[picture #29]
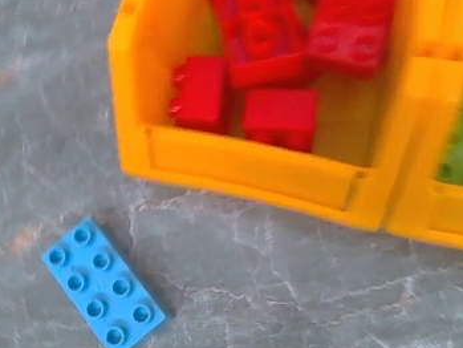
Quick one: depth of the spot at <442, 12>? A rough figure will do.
roughly 19 cm
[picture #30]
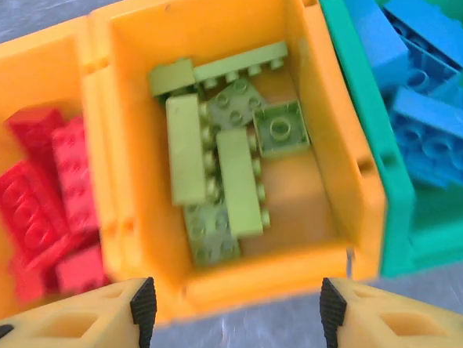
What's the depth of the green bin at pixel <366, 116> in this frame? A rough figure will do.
roughly 14 cm
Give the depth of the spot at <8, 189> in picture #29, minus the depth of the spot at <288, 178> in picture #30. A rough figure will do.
7 cm
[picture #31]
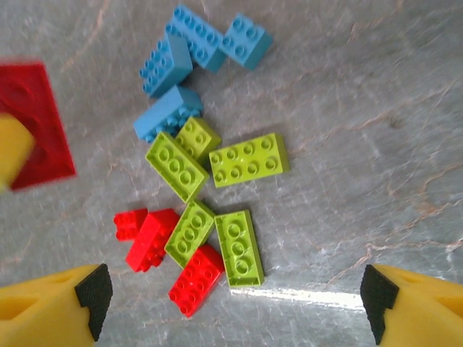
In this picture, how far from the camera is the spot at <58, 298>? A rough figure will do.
roughly 7 cm
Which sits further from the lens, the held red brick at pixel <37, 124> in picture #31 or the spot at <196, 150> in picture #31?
the spot at <196, 150> in picture #31
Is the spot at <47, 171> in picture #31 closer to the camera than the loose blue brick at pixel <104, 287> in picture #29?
yep
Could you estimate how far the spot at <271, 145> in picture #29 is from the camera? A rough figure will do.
roughly 24 cm
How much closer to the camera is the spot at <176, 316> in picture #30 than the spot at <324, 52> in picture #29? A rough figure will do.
6 cm
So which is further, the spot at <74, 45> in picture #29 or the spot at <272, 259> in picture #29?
the spot at <74, 45> in picture #29
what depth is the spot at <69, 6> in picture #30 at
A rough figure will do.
roughly 28 cm
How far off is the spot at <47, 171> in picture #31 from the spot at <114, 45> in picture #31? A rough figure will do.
roughly 24 cm
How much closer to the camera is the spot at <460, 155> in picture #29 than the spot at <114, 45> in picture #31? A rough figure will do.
10 cm
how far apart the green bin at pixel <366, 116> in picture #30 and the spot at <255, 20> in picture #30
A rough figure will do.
roughly 10 cm
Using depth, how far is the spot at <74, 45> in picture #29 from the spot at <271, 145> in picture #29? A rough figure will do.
roughly 14 cm
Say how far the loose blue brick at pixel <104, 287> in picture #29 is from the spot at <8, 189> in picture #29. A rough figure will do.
roughly 9 cm
